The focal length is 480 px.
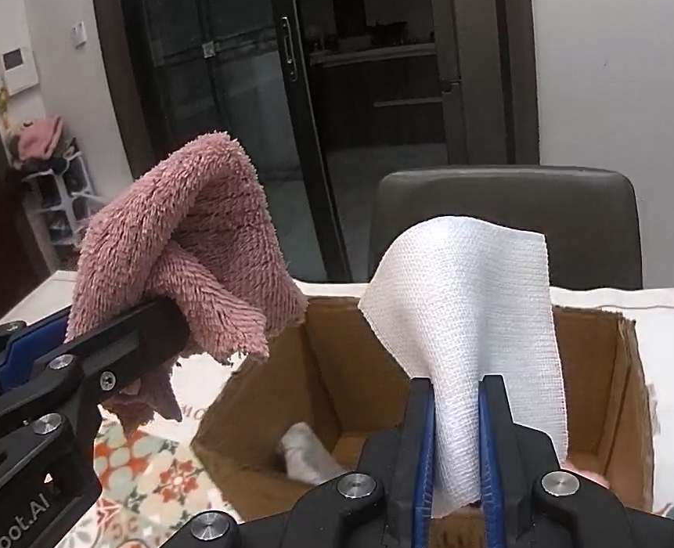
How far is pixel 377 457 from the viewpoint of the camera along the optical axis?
9.1 cm

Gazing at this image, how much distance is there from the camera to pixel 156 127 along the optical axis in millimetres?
1827

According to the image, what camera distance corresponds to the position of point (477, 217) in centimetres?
62.0

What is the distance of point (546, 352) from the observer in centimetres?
12.3

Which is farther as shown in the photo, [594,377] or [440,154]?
[440,154]

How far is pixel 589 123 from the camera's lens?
112.7cm

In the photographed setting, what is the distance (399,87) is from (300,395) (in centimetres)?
319.4

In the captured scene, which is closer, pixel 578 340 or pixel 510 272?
pixel 510 272

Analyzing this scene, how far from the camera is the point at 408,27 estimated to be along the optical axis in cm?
323.6

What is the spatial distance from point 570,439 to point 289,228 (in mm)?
1633

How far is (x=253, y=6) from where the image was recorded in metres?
1.43

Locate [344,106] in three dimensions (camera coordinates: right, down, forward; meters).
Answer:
(0.022, -1.228, 3.420)

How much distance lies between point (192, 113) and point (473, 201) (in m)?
1.47

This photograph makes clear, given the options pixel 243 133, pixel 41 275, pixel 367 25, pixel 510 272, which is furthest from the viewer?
pixel 367 25

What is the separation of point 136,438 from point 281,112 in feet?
4.41

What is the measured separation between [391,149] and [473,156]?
196.8 centimetres

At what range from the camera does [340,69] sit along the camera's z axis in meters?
3.29

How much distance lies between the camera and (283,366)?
33.5cm

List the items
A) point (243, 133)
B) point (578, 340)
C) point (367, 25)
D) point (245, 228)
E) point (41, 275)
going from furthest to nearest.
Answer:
point (367, 25), point (41, 275), point (243, 133), point (578, 340), point (245, 228)

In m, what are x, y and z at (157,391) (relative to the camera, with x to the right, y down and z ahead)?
(-0.060, 0.038, 0.148)

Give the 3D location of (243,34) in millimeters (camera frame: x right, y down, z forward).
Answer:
(-361, -804, 1497)

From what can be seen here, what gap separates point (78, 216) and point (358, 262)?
51.39 inches

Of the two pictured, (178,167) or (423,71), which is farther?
(423,71)
